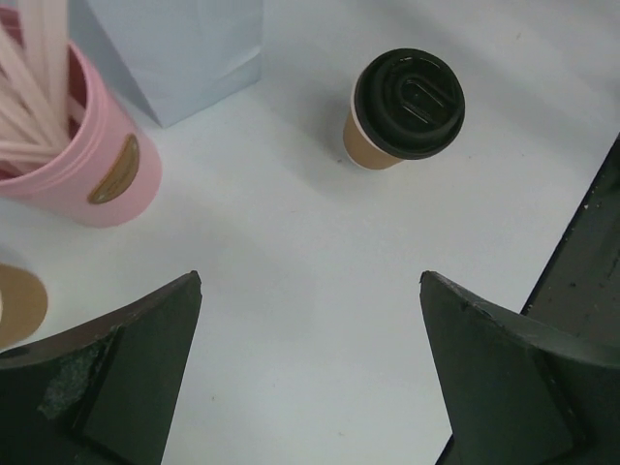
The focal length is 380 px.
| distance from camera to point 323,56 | 39.4 cm |
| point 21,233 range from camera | 33.5 cm |
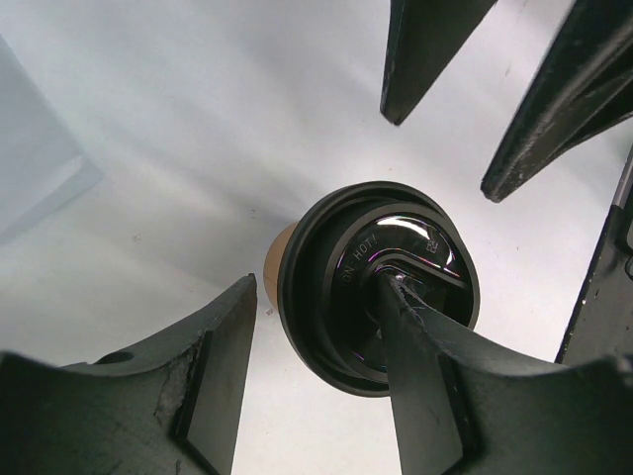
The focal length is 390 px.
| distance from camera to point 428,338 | 8.6 cm |
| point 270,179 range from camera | 23.3 cm |
